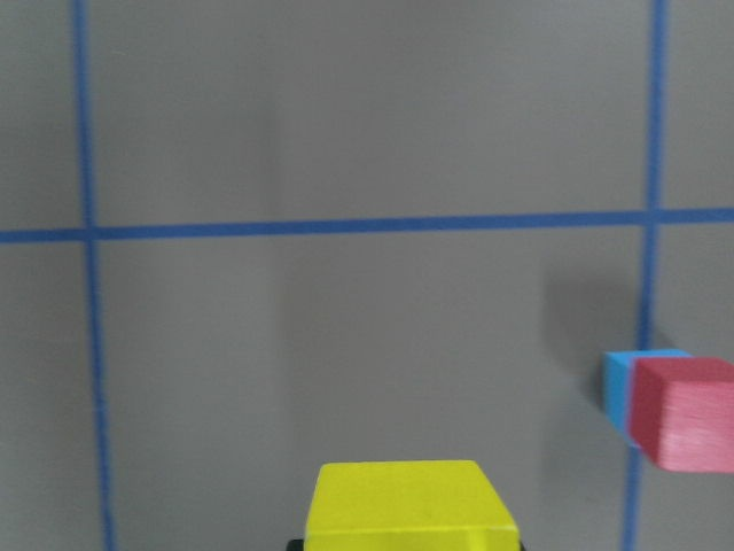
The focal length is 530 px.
Query: Measure the surface at x=674, y=266 to the surface at x=438, y=191, straight line. No need to be exact.
Result: Approximately 16cm.
Query: From where this photo was taken, how far away is the surface at x=674, y=266? No need to be exact.
Result: Close to 34cm.
Query: How far away from the viewer does the surface at x=438, y=191 sit? No need to be exact.
Result: 35cm or so.
